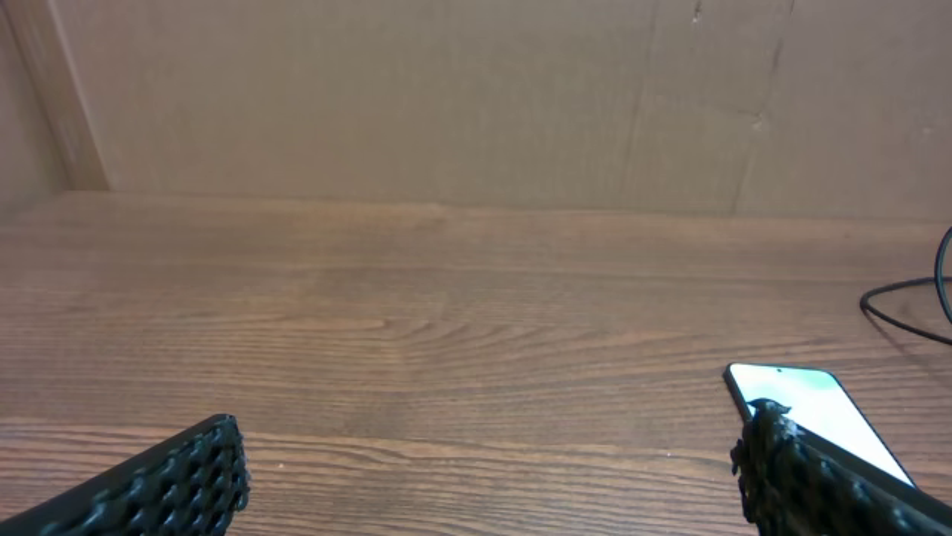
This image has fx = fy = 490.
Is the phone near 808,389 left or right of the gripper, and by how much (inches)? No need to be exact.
right by 9
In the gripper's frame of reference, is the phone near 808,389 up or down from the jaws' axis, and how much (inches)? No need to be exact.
down by 6
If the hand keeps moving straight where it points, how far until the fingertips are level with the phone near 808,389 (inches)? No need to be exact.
8
